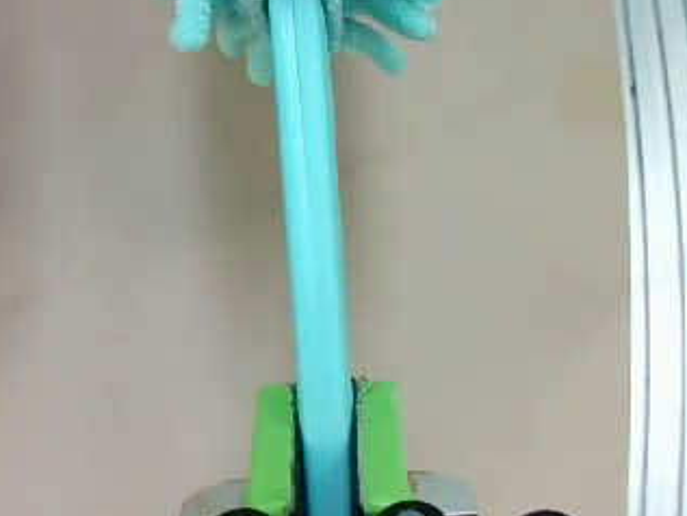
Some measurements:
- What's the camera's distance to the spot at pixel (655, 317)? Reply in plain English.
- The distance from the camera to the spot at pixel (655, 317) comes out to 53.7 cm.
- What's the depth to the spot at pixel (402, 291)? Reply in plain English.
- The spot at pixel (402, 291) lies at roughly 38.2 cm from the camera.
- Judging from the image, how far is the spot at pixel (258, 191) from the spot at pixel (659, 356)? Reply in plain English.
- Measured point to point, the spot at pixel (258, 191) and the spot at pixel (659, 356) are 32.0 cm apart.
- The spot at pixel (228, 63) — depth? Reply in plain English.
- From the lens, the spot at pixel (228, 63) is about 40.2 cm away.
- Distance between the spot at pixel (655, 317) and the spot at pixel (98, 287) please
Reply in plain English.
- The 3D distance between the spot at pixel (655, 317) and the spot at pixel (98, 287) comes to 38.2 cm.
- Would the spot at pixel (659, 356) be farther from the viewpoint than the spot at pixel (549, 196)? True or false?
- true
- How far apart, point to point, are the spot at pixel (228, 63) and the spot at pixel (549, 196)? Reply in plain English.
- The spot at pixel (228, 63) and the spot at pixel (549, 196) sit about 18.1 cm from each other.
